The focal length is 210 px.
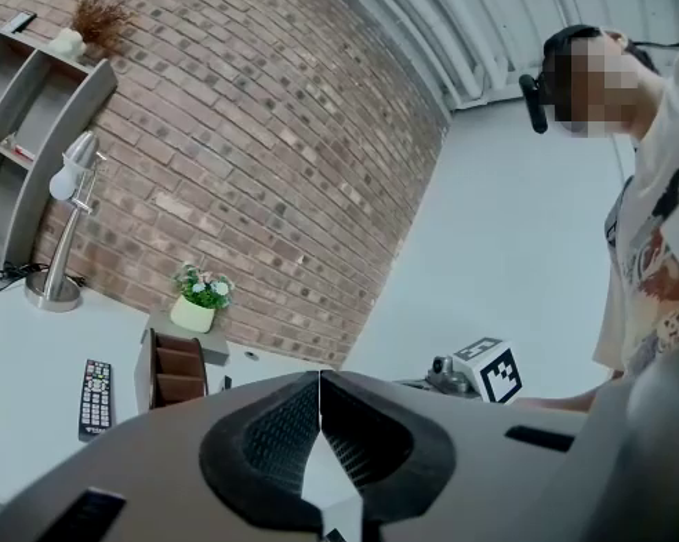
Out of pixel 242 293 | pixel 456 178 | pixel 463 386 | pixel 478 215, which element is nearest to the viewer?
pixel 463 386

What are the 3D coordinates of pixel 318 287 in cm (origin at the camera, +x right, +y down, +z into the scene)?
(-9.2, 7.2, 89.1)

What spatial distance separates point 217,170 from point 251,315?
522mm

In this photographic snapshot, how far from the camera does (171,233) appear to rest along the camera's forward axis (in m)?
0.511

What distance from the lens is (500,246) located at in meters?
0.855

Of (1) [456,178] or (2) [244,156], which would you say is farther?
(1) [456,178]

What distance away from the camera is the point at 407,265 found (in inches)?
44.29

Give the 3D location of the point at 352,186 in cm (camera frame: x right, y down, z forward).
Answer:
(6.2, -37.4, 89.2)

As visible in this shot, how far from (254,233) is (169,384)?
0.530 m

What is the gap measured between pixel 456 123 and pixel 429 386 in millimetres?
1836

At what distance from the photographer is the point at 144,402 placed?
21.2 centimetres

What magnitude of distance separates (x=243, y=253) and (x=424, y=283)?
84.9cm

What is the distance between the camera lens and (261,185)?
65.4cm

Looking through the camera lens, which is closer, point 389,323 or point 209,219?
point 209,219

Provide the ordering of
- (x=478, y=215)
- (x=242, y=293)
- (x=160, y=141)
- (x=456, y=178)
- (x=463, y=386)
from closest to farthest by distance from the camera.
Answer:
(x=463, y=386)
(x=160, y=141)
(x=242, y=293)
(x=478, y=215)
(x=456, y=178)

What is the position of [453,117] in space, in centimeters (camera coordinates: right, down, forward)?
(91.7, -119.8, 133.9)

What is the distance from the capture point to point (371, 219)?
3.295ft

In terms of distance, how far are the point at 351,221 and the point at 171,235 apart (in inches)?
27.72

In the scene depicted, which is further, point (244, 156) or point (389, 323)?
point (389, 323)

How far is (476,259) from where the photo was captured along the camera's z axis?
90.7cm

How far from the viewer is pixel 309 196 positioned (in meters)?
0.775

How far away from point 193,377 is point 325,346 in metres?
0.743

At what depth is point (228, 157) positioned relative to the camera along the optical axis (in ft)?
1.855
